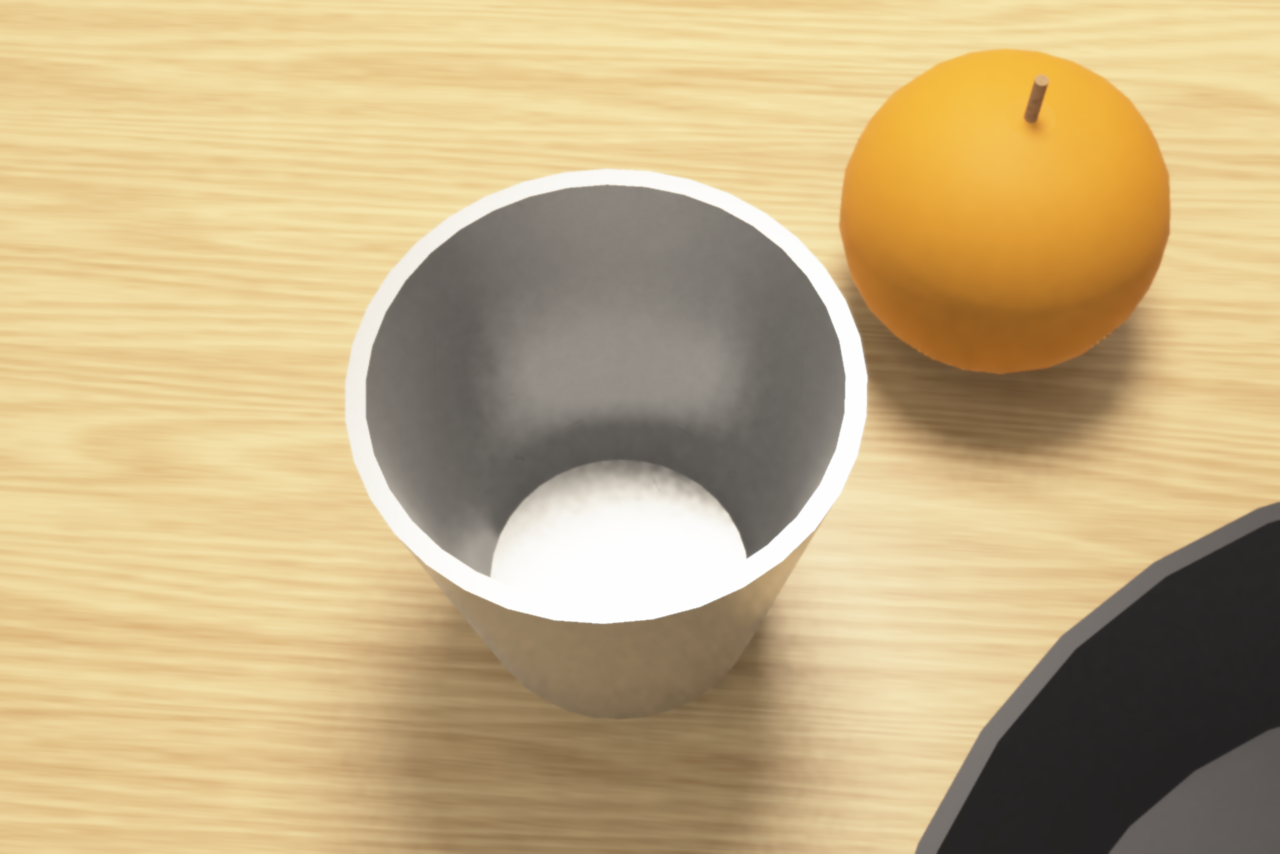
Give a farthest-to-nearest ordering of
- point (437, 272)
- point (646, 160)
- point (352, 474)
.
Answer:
point (646, 160) → point (352, 474) → point (437, 272)

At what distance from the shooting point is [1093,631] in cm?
26.0

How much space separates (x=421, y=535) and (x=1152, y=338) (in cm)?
17.6

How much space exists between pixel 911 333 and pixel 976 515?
3.9 centimetres

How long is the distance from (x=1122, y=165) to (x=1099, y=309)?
0.026 meters

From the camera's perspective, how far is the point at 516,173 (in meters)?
0.361

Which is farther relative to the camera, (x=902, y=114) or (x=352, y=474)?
(x=352, y=474)

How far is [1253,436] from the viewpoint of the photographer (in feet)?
1.073

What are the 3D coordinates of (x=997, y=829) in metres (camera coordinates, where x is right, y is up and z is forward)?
(0.056, -0.063, 0.257)

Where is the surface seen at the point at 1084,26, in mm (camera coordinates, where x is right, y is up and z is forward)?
(103, 93, 379)

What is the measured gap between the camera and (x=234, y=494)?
325 mm

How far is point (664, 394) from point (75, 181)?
151mm

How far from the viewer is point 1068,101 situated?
296 mm

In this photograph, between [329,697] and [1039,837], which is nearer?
[1039,837]

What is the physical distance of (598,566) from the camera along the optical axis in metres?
0.312

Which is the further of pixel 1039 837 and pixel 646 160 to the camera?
pixel 646 160

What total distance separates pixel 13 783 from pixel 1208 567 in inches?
8.43

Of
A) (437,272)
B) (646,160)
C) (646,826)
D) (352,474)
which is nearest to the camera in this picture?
(437,272)

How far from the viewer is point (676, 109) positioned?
369 mm

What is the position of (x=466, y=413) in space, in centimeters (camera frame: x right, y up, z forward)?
(-3.1, 0.2, 28.7)

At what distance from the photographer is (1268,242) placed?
1.146ft

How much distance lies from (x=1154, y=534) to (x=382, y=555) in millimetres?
150

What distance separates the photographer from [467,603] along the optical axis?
24.3 centimetres
